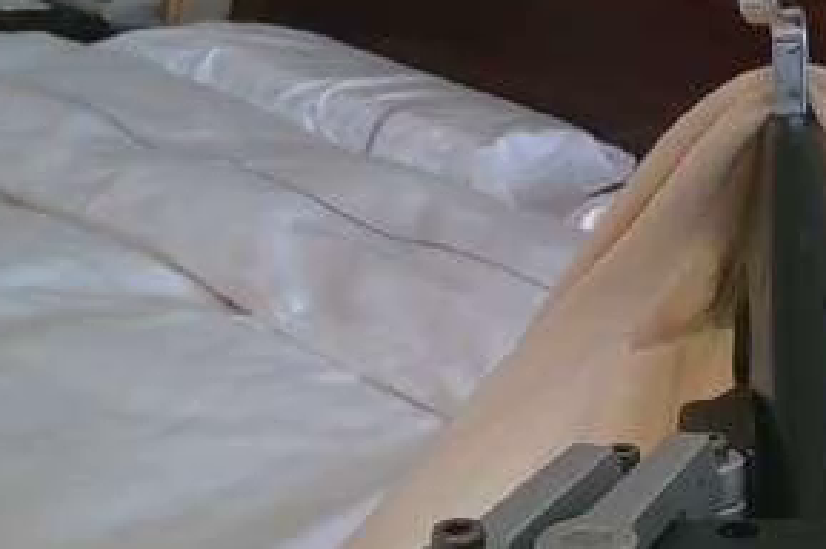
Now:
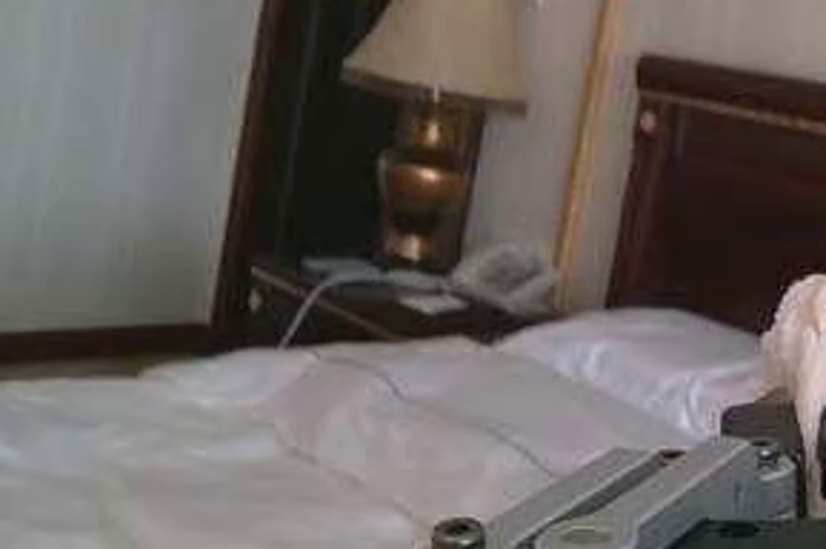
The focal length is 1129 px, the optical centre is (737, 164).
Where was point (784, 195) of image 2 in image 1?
out of view
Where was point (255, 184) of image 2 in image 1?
out of view
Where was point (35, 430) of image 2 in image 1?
out of view
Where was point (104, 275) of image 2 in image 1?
out of view
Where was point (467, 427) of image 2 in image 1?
[46, 94]
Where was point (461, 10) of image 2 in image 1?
out of view
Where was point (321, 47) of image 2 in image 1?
out of view
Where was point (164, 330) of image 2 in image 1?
out of view
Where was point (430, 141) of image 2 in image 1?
out of view
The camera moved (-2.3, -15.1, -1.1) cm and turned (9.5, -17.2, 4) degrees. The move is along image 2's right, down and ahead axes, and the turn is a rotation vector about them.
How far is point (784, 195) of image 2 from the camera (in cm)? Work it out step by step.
Same point in image 1: out of view, so can't triangulate
Depth by eye ≈ 225.0 cm
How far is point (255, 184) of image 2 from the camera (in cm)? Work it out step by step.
Same point in image 1: out of view, so can't triangulate
Depth by eye ≈ 361.3 cm
